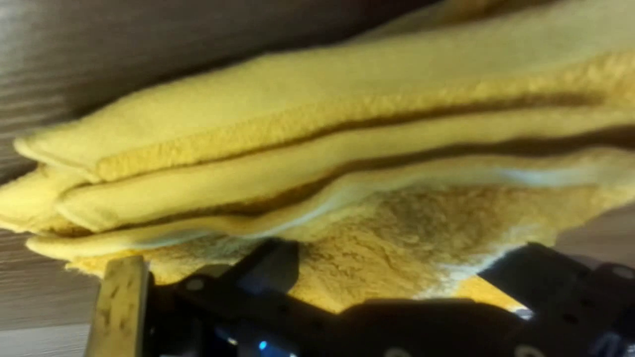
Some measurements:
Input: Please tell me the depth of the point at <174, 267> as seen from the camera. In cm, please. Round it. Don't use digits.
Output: Fourteen centimetres
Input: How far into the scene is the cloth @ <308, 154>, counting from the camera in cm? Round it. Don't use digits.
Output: Eleven centimetres
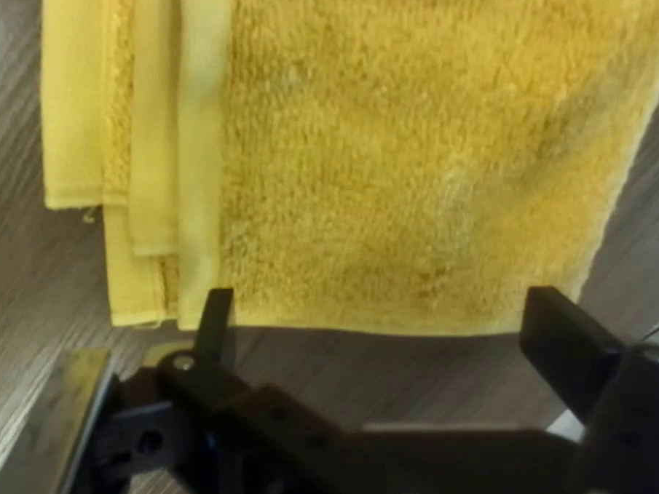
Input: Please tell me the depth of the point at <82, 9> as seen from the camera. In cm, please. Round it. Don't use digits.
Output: Thirteen centimetres
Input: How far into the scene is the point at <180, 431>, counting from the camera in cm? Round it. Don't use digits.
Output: Eleven centimetres
